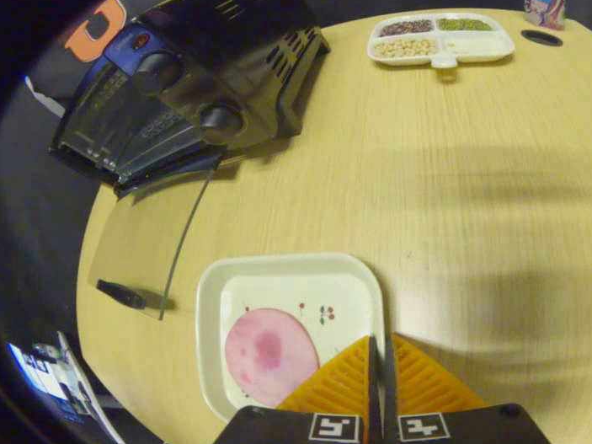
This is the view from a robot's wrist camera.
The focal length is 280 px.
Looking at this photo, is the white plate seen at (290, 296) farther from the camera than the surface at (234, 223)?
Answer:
no
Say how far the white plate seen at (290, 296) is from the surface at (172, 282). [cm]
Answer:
Approximately 15.9 cm.
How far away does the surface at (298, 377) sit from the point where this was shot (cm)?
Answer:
14.5 cm from the camera.
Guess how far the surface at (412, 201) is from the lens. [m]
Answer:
It's 0.158 m away.
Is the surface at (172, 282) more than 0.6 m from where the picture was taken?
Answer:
no
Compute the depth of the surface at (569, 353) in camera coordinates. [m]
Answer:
It's roughly 0.070 m from the lens.
